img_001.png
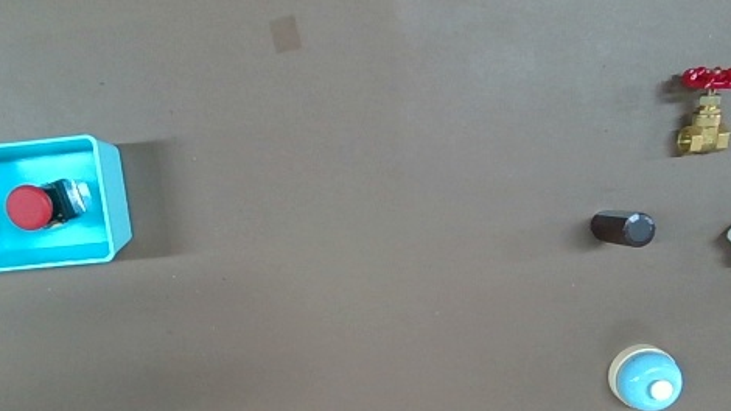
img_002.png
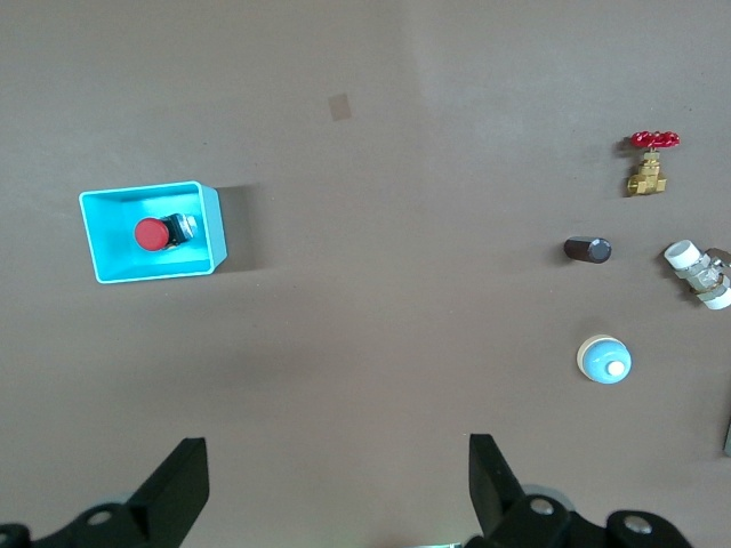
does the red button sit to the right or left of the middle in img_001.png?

left

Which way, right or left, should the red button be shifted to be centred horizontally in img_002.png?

right

